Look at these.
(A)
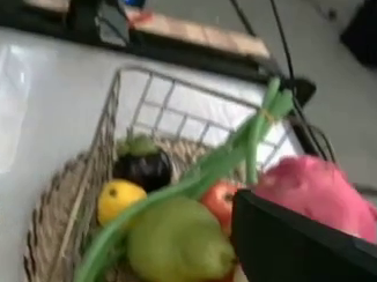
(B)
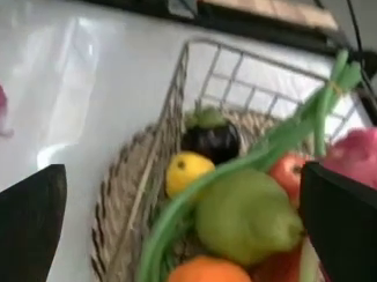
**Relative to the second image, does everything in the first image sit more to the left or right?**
left

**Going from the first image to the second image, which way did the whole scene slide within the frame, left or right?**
right

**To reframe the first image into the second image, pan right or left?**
left

